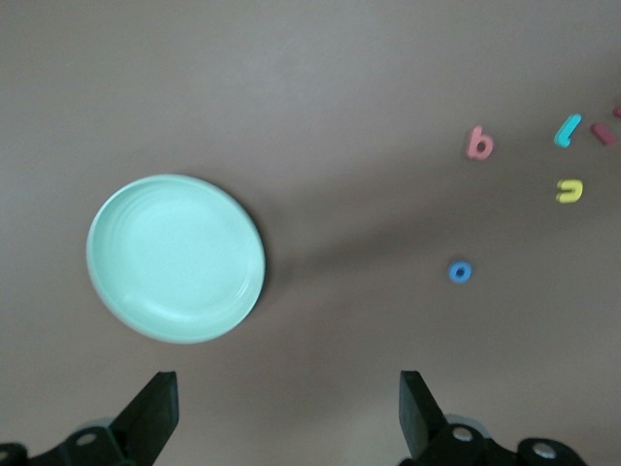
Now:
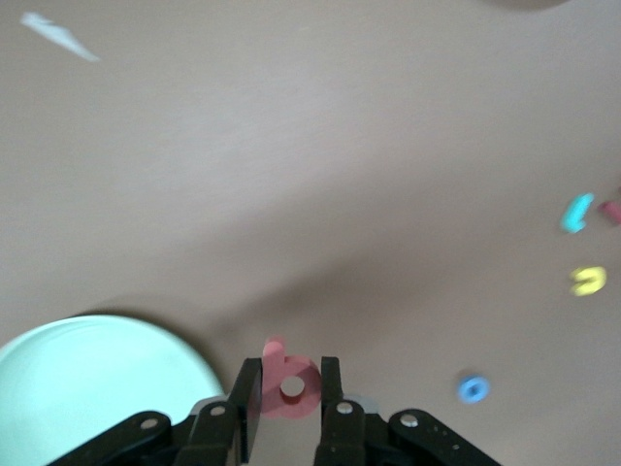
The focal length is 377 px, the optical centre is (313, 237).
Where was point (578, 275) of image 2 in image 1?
[561, 185]
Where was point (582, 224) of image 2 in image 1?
[570, 141]
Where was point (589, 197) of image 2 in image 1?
[577, 118]
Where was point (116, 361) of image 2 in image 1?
[189, 216]
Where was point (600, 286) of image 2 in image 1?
[576, 197]
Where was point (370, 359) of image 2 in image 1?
[379, 236]
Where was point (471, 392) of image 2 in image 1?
[458, 274]
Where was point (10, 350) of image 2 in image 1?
[118, 196]
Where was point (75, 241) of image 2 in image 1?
[164, 120]
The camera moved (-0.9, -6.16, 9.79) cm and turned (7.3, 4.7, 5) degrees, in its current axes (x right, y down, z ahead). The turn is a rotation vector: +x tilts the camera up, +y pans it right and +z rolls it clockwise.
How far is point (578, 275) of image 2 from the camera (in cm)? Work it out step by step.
Same point in image 1: (561, 185)
Lens distortion: small
With the camera's turn undone = (561, 185) rotated by (-7.3, -4.7, -5) degrees = (513, 216)
Disparity in x = 513 - 578 = -65 px
Pixels from centre = 513 - 313 = 200 px
Depth = (focal length × move right - pixels from centre × move ahead) / disparity = (377 × (-0.9) - 200 × 9.79) / (-65) = (-339.3 - 1958) / (-65) = -2297.3 / (-65) = 35.3 cm
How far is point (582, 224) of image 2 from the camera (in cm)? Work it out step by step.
Same point in image 1: (570, 141)
Lens distortion: small
With the camera's turn undone = (570, 141) rotated by (-7.3, -4.7, -5) degrees = (515, 175)
Disparity in x = 515 - 582 = -67 px
Pixels from centre = 515 - 313 = 202 px
Depth = (focal length × move right - pixels from centre × move ahead) / disparity = (377 × (-0.9) - 202 × 9.79) / (-67) = (-339.3 - 1977.58) / (-67) = -2316.88 / (-67) = 34.6 cm
